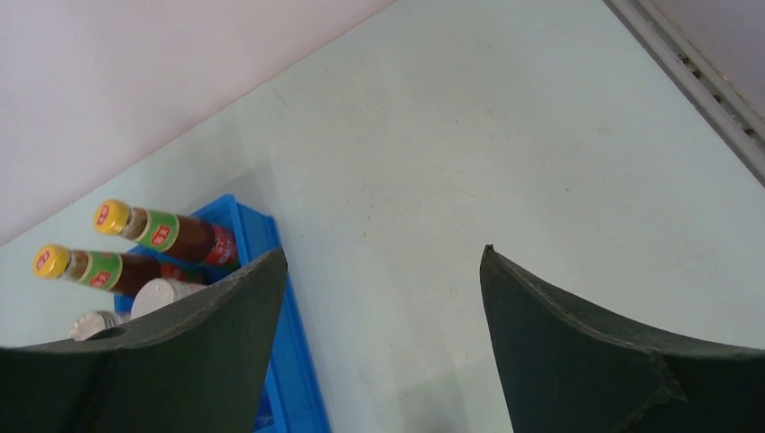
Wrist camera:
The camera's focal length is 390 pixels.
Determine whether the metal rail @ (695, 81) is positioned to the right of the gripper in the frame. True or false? True
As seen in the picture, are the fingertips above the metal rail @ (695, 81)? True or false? False
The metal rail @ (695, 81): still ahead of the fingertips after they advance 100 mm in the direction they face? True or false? True
